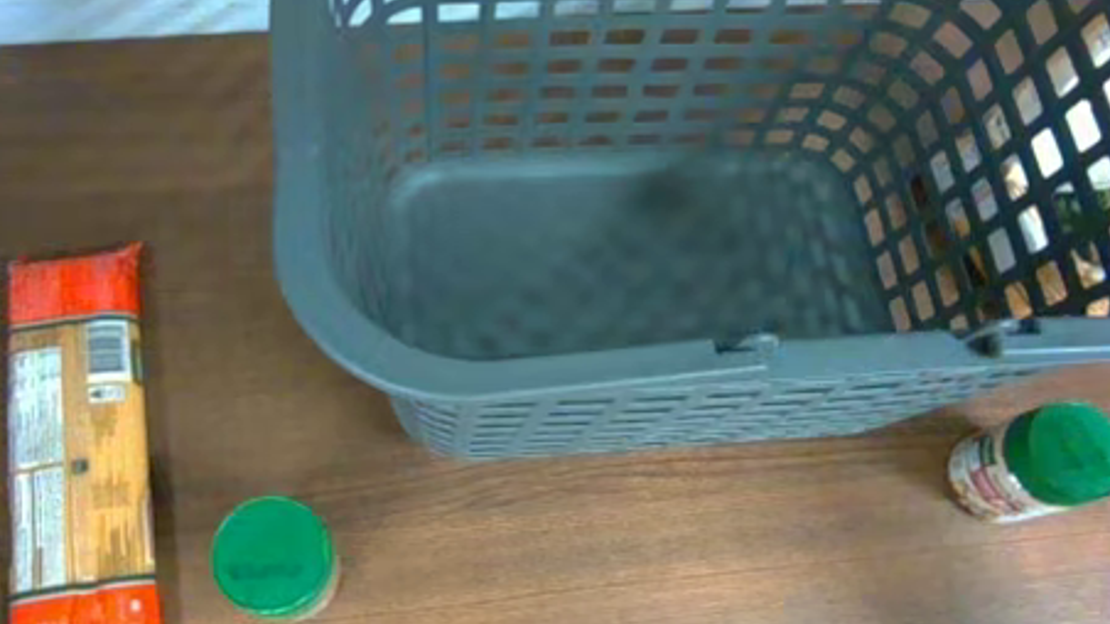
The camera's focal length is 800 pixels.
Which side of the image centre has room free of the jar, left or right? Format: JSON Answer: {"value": "right"}
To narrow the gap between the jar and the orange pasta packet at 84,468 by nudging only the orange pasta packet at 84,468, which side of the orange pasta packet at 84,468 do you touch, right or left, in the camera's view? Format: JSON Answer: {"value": "left"}
